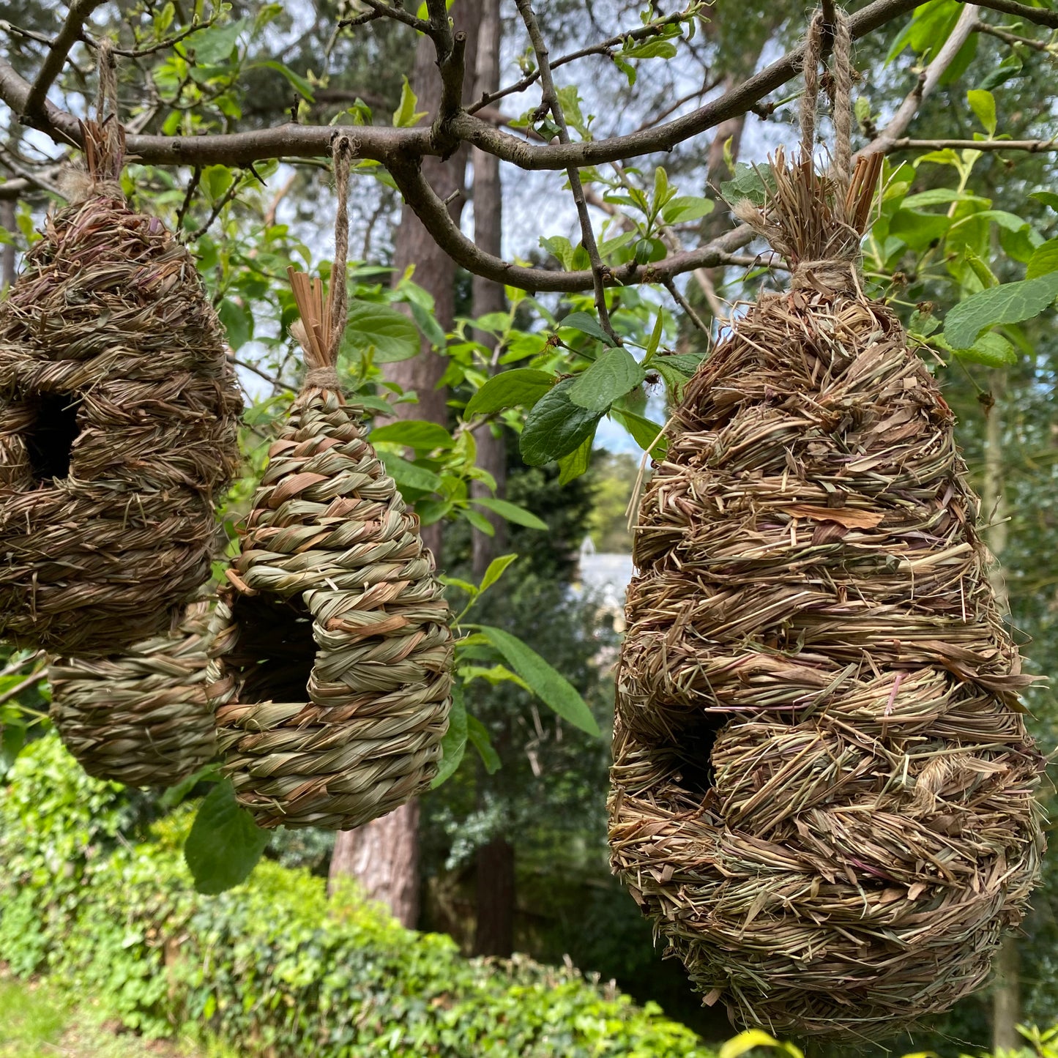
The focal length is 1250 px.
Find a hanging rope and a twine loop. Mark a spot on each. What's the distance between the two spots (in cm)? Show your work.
Hanging rope: at (312, 296), depth ≈ 36.2 cm
Twine loop: at (834, 90), depth ≈ 33.8 cm
Offset in the image plane ≈ 15.4 cm
Depth offset = 36.2 - 33.8 = 2.4 cm
Total distance = sqrt(offset in the image plane^2 + depth offset^2) = sqrt(15.4^2 + 2.4^2) = 15.6 cm
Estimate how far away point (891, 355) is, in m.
0.331
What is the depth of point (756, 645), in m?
0.315
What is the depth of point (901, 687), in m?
0.307
